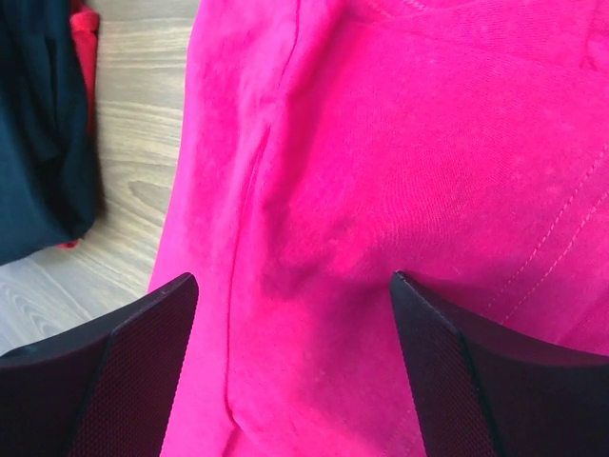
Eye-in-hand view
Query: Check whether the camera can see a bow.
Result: No.
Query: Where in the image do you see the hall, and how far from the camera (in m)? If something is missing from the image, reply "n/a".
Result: n/a
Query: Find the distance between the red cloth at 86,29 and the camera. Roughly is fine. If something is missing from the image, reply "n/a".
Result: 0.27 m.
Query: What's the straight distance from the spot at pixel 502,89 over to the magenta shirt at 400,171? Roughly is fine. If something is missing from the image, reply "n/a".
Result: 0.04 m.
